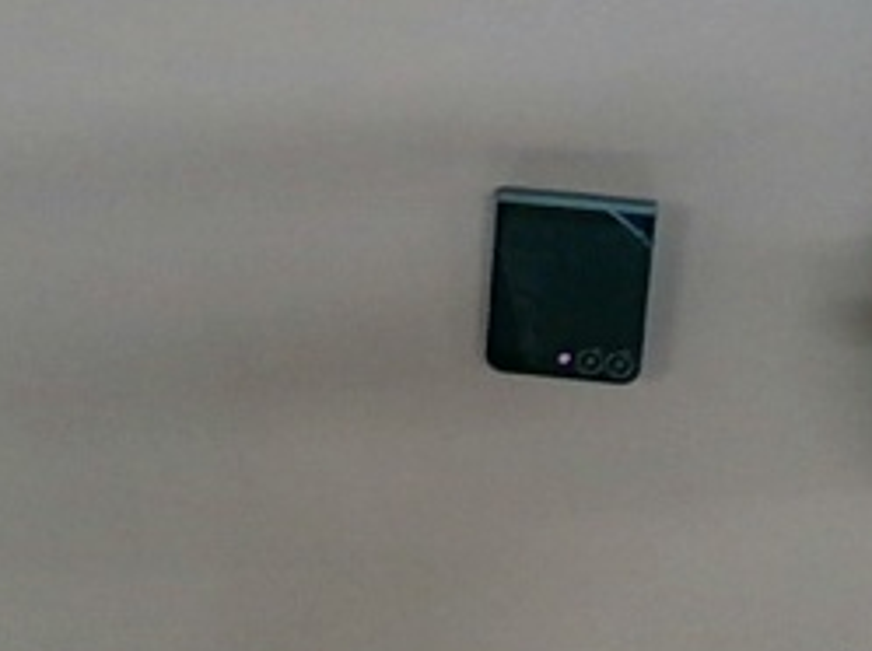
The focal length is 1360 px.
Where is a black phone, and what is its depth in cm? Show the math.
Pixel: (569, 278)
Opposite edges: (559, 376), (577, 194)
Apparent size = sqrt((577 - 559)^2 + (376 - 194)^2) = 183 px
Physical size: about 8.4 cm
Distance = focal length * physical size / apparent size = 1360 * 8.4 / 183 = 62.4 cm
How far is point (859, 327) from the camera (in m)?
0.606
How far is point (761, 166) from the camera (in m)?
0.596
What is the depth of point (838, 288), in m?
0.603
